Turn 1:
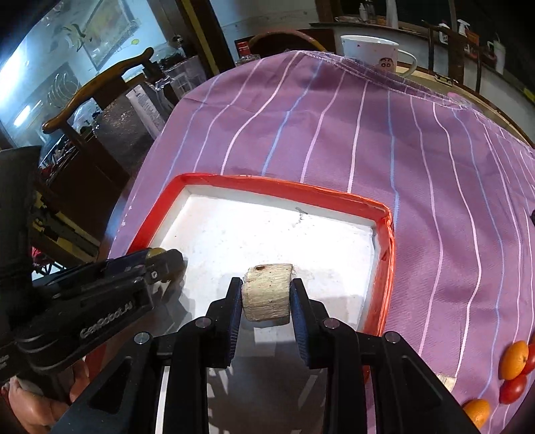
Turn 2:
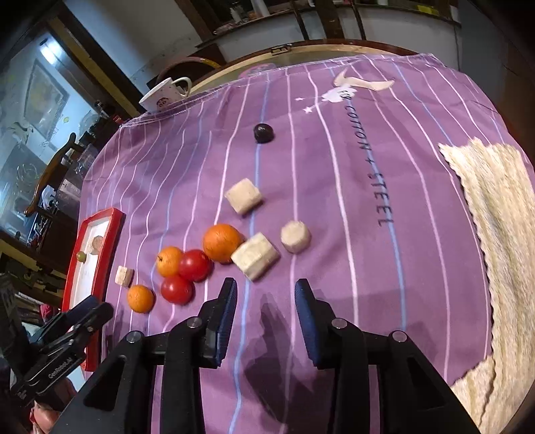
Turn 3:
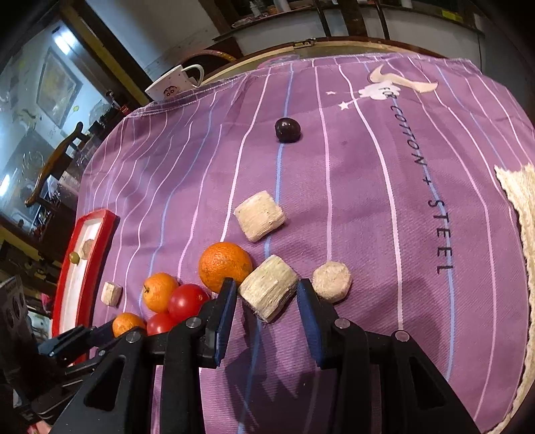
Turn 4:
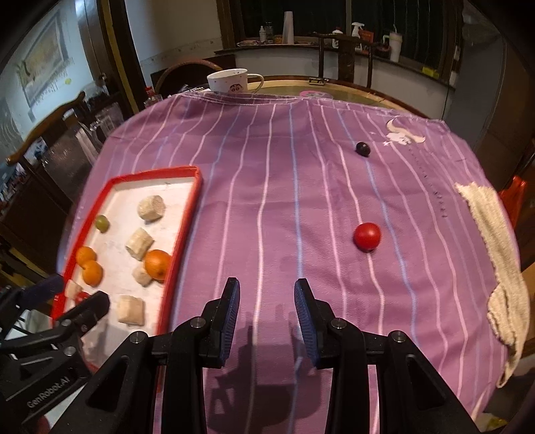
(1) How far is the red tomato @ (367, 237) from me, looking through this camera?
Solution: 20.7 cm.
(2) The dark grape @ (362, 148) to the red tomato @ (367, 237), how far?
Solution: 19.2 cm.
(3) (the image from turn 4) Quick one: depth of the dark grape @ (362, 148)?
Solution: 30.9 cm.
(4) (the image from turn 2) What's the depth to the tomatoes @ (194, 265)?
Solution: 17.9 cm.
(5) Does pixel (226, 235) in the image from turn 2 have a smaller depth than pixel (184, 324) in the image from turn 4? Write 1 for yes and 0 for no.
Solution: 0
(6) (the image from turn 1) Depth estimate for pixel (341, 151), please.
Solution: 18.1 cm.
